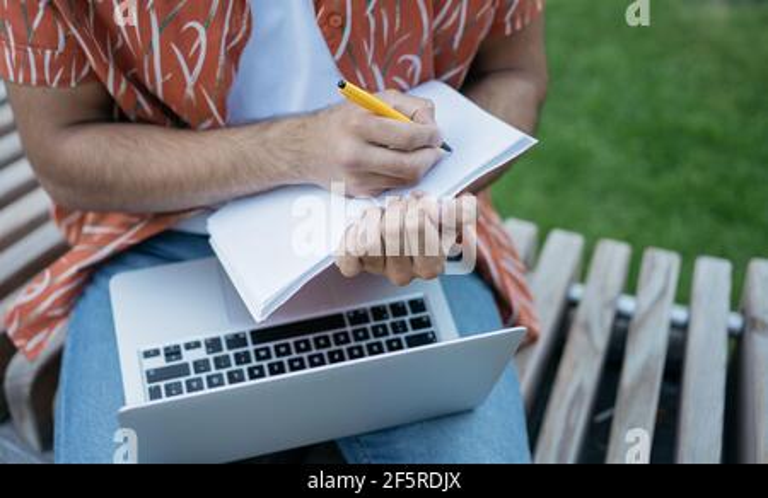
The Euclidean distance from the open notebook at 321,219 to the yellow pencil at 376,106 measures 10cm.
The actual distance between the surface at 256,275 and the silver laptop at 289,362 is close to 10cm.
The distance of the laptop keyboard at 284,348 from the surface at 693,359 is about 50cm.
